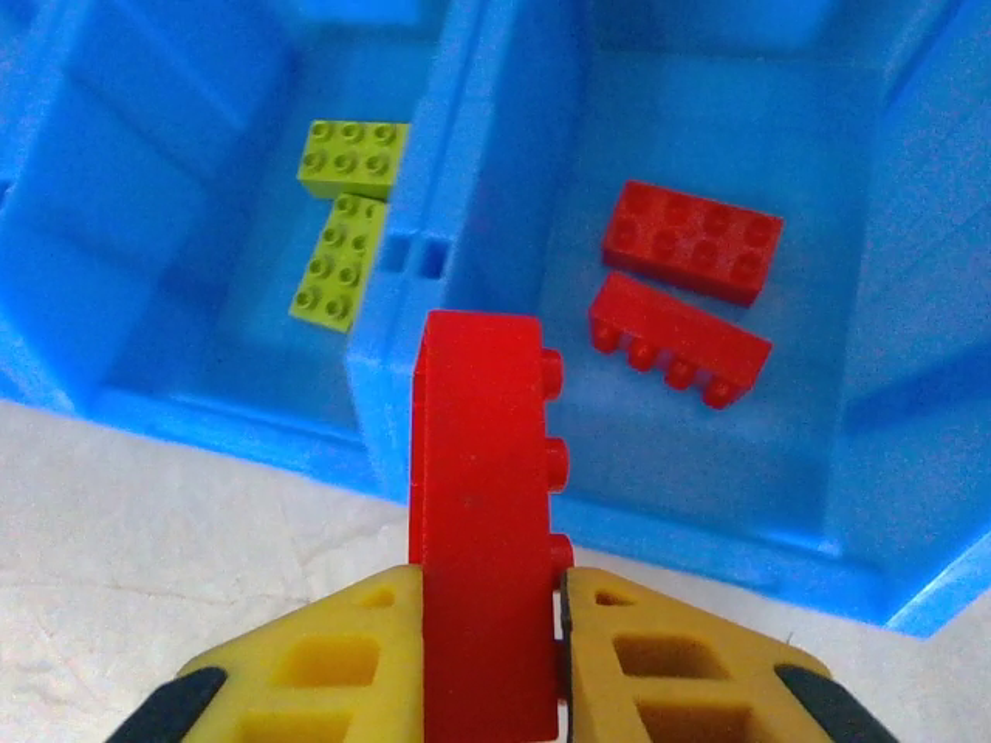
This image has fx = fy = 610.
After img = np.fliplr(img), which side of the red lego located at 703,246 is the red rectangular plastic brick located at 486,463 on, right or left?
Right.

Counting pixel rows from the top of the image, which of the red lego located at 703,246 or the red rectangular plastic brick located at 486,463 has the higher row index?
The red rectangular plastic brick.

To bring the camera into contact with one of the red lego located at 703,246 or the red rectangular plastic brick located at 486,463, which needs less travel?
The red rectangular plastic brick.

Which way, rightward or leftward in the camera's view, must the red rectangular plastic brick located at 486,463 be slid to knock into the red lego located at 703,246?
Rightward.

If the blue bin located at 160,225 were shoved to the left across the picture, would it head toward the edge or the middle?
The edge.

